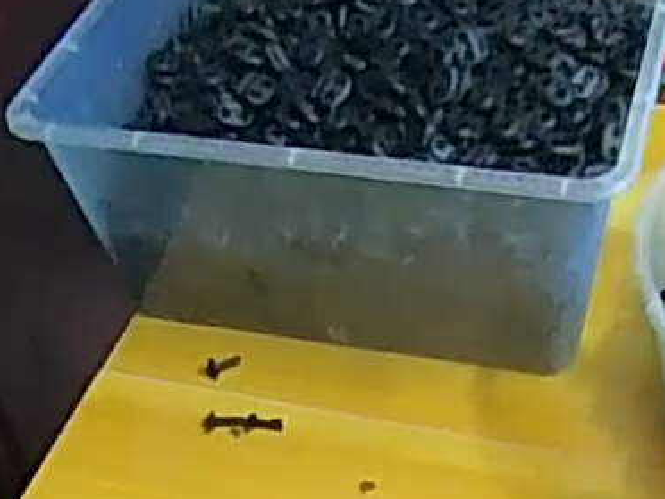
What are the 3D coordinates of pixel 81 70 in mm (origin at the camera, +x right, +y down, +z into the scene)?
(-130, -92, 654)

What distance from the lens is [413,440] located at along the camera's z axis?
2.004 ft

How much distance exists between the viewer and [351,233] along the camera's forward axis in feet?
1.964

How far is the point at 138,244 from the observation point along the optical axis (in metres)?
0.635

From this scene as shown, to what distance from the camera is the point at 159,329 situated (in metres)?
0.691

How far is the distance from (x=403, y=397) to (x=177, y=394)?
11.9cm

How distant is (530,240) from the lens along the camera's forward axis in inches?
22.30

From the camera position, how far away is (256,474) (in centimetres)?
60.3

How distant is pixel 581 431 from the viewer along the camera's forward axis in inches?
23.75

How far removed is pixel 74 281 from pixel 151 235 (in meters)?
0.195

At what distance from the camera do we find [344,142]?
2.056 ft

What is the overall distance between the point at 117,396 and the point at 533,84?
269 mm

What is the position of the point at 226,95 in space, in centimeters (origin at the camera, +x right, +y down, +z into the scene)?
(-5.7, -8.2, 67.7)

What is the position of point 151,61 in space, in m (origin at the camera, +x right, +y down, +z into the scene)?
(-0.103, -0.106, 0.716)

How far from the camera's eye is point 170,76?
2.340 feet

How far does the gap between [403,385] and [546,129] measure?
0.152m

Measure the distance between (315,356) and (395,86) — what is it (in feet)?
0.493
